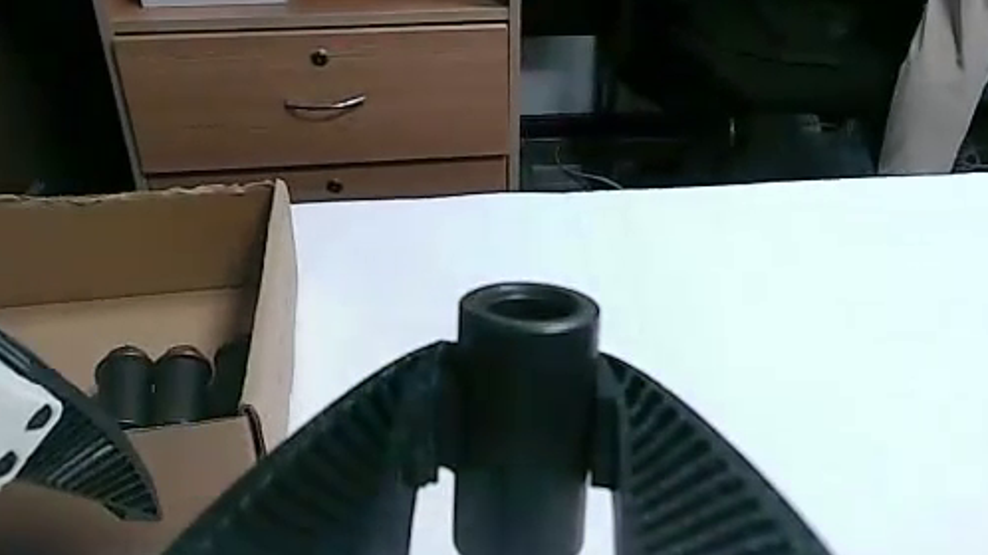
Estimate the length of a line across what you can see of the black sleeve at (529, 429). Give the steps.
Real size ~ 2.0 cm
Opposite edges: (460, 427), (597, 431)
Size in pixels = sqrt((597 - 460)**2 + (431 - 427)**2) = 137 px
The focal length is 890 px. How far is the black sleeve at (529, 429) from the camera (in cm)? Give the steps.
Distance = focal length * real size / size in pixels = 890 * 2.0 / 137 = 13.0 cm
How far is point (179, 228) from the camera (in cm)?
35.5
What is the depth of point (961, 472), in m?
0.29
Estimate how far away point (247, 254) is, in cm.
36.5
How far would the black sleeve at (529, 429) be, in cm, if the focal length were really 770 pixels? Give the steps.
Distance = focal length * real size / size in pixels = 770 * 2.0 / 137 = 11.2 cm
